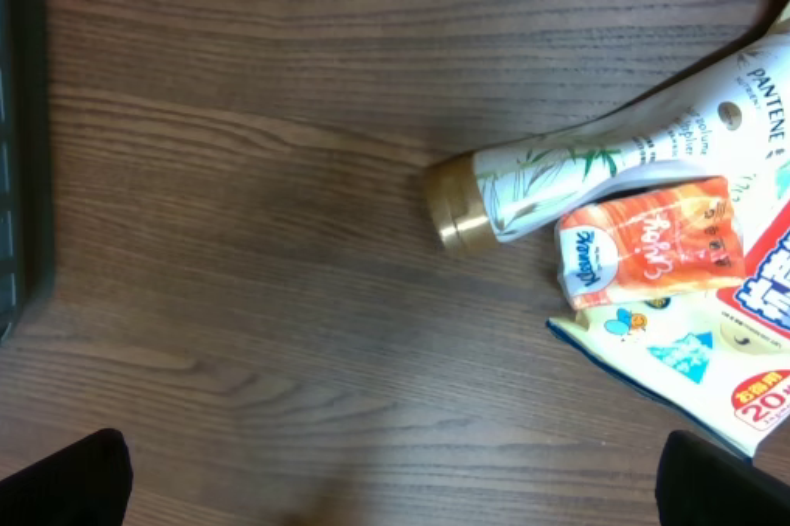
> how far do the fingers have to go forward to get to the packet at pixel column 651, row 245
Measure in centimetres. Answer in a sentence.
The remaining forward travel before the fingers are even with the packet at pixel column 651, row 245 is 14.6 centimetres.
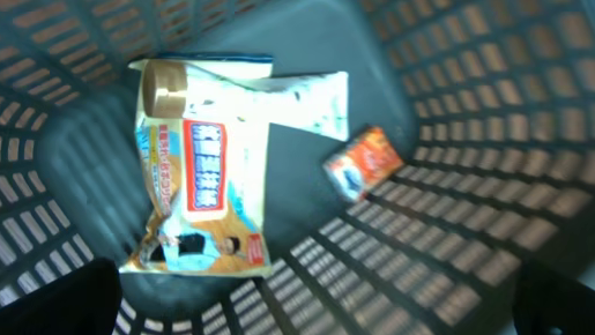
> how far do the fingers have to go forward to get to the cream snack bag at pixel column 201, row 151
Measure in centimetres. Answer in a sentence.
The remaining forward travel before the fingers are even with the cream snack bag at pixel column 201, row 151 is 23.0 centimetres.
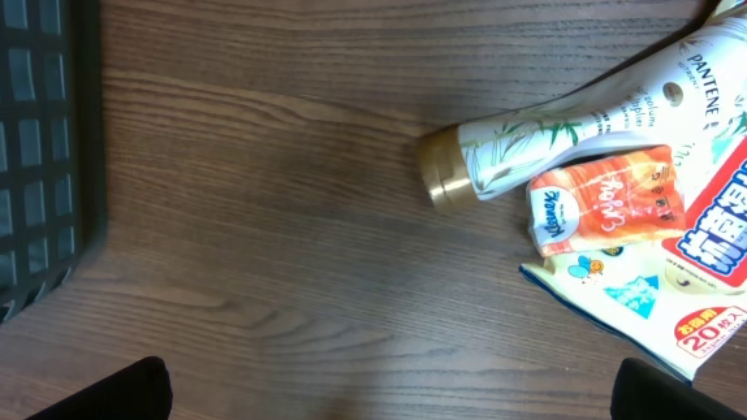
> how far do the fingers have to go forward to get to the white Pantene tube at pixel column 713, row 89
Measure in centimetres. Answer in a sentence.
The remaining forward travel before the fingers are even with the white Pantene tube at pixel column 713, row 89 is 13.8 centimetres.
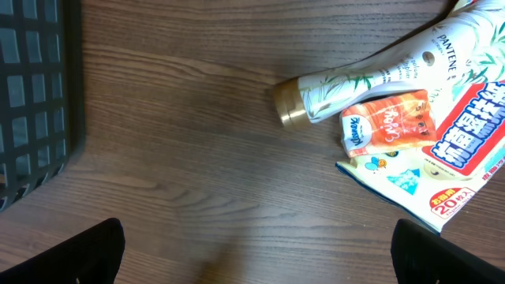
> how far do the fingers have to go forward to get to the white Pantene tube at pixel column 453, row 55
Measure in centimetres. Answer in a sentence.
The remaining forward travel before the fingers are even with the white Pantene tube at pixel column 453, row 55 is 13.8 centimetres.
